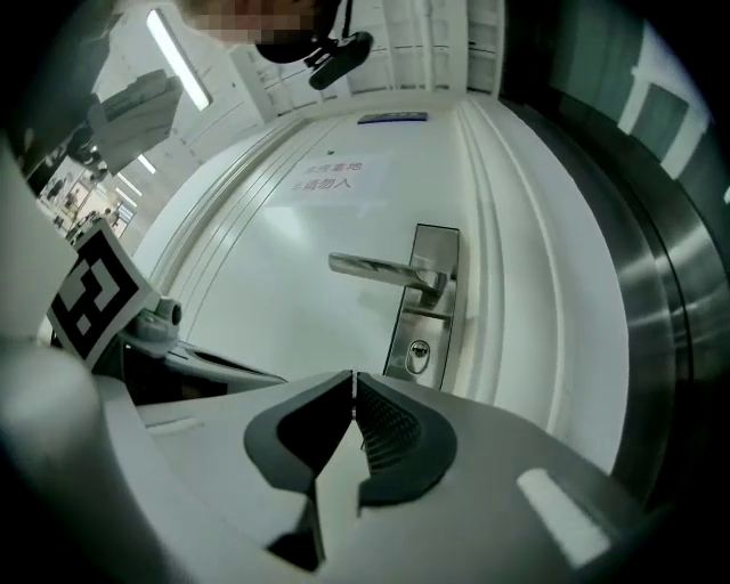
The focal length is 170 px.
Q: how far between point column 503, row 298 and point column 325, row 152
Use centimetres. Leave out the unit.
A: 64.1
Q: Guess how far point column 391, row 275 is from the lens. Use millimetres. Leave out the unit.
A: 177
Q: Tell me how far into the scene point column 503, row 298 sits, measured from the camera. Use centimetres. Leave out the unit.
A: 16.6
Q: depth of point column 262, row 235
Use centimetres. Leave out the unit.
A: 36.1
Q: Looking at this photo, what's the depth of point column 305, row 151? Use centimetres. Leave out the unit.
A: 54.2
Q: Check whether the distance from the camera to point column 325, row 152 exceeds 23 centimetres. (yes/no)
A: yes
